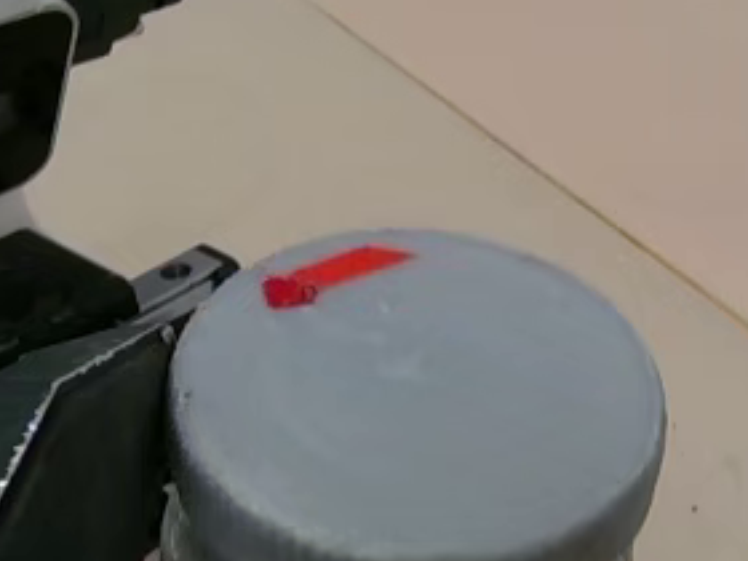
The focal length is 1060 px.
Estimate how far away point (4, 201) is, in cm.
17.4
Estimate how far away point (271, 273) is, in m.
0.11
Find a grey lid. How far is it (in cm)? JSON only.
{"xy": [426, 444], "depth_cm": 8.9}
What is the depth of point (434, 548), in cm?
8.0
